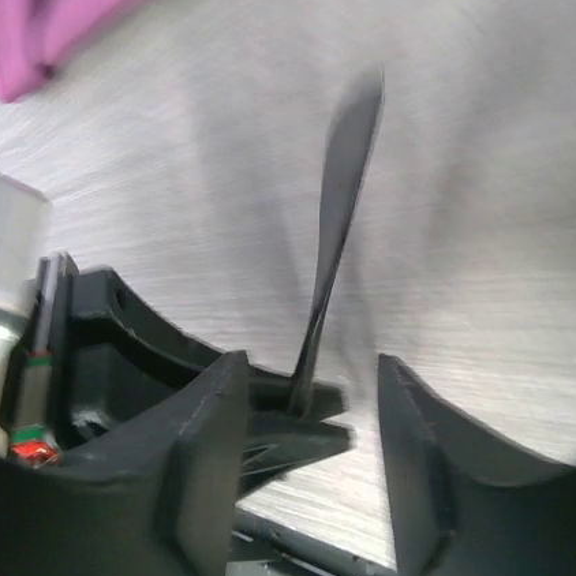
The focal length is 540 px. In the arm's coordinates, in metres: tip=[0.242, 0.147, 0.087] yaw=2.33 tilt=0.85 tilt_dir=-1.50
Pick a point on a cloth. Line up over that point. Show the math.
Cloth: pixel (26, 21)
Spot straight below the gripper: (447, 291)
Error right in the picture ≈ -0.250 m
Error up in the picture ≈ 0.107 m
Picture right, in the arm's axes = (cos(yaw), sin(yaw)) = (cos(2.33), sin(2.33)) = (-0.688, 0.725)
Picture up, in the arm's axes = (-sin(yaw), cos(yaw)) = (-0.725, -0.688)
Move = error right · picture right + error up · picture up = -0.250 · (-0.688, 0.725) + 0.107 · (-0.725, -0.688) = (0.094, -0.255) m
Target = tip + move = (0.242, 0.147) + (0.094, -0.255) = (0.336, -0.108) m
Length of the move = √(0.094² + (-0.255)²) = 0.272 m
Lined up before moving (within 0.02 m)? 0.272 ≥ 0.02, so no
